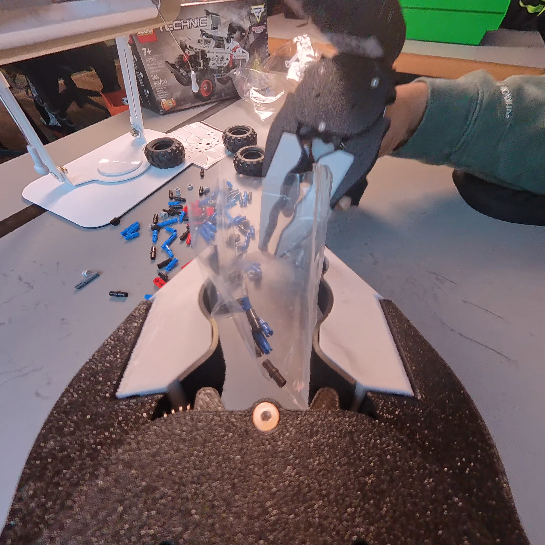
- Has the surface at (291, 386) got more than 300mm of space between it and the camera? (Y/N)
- N
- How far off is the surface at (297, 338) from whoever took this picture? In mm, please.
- ~104mm
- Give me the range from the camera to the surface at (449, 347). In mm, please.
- ~189mm
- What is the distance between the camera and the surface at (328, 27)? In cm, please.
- ~12.9cm
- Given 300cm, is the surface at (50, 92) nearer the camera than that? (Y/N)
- Y
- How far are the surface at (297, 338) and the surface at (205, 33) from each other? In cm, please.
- ~58.0cm
